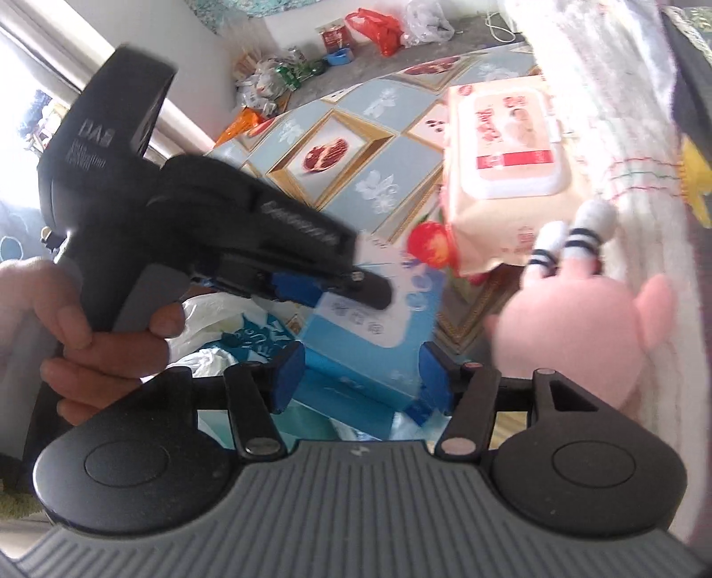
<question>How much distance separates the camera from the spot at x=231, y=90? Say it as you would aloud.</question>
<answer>One hundred fifty-four centimetres</answer>
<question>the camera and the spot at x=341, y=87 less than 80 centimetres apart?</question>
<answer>No</answer>
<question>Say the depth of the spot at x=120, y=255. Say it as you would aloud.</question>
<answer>Eleven centimetres</answer>
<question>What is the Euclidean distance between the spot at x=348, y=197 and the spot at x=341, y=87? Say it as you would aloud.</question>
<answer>One hundred twenty-four centimetres</answer>
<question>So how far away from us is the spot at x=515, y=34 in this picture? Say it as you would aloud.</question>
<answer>One hundred three centimetres</answer>
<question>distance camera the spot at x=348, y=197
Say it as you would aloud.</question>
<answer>Thirty-four centimetres</answer>
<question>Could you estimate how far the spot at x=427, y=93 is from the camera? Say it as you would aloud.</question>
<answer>Thirty-six centimetres</answer>
